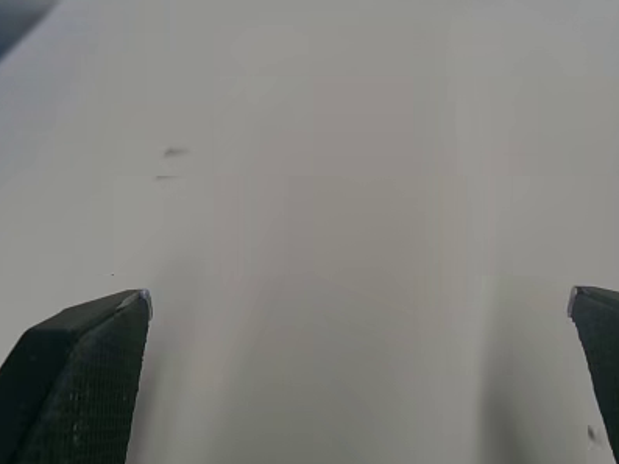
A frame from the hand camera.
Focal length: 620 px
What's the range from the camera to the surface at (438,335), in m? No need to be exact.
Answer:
Approximately 0.14 metres.
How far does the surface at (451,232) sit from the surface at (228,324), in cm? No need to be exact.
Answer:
Approximately 6 centimetres.
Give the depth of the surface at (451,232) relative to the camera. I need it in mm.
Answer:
Approximately 156 millimetres.
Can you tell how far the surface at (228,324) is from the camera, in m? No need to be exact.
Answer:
Approximately 0.14 metres.
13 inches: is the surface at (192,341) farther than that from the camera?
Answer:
No.
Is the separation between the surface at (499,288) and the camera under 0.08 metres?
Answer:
No.
